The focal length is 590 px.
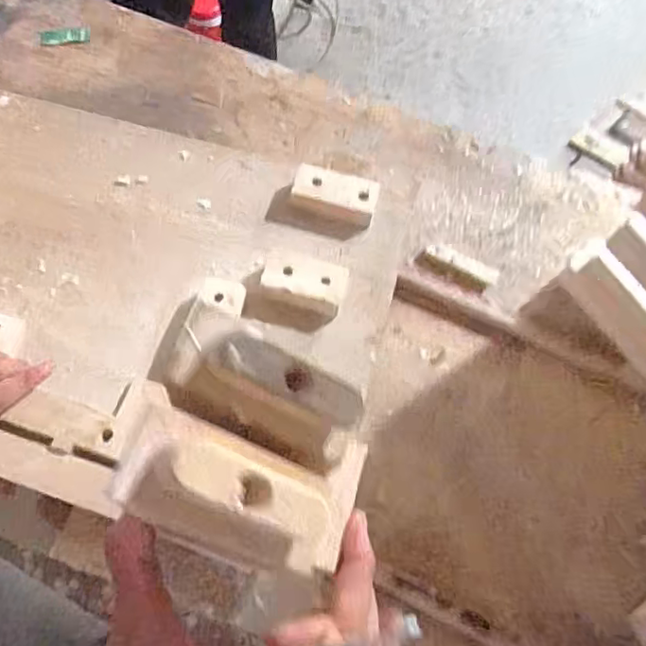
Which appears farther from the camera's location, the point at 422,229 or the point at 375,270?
the point at 422,229

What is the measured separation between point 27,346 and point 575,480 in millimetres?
493

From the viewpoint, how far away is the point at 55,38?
0.707 meters

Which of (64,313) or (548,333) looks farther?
(548,333)

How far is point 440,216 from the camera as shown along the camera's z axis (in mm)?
634

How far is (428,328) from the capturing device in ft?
1.883

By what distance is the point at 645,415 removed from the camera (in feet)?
1.847

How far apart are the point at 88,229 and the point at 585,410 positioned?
0.501 m

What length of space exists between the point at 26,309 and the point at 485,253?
453mm

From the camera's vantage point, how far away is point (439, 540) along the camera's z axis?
19.79 inches

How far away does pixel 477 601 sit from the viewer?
1.575 feet

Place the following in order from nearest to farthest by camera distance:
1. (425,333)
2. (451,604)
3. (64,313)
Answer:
(451,604), (64,313), (425,333)

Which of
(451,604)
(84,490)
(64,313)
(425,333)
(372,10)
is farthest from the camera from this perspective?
(372,10)

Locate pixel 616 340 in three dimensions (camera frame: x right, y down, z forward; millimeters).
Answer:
(275, 14, 580)

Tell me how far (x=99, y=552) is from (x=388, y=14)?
2023 millimetres

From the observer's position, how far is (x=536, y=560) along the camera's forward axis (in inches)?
19.95

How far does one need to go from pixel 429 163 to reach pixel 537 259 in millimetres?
159

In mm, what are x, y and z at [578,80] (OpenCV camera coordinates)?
(777, -744, 1806)

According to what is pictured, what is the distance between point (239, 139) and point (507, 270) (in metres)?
0.330

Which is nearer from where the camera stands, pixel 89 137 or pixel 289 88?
pixel 89 137

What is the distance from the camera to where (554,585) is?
0.497m

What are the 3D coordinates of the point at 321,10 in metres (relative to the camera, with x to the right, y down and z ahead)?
(-0.006, -1.068, 1.929)

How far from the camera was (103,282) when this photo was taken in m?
0.538
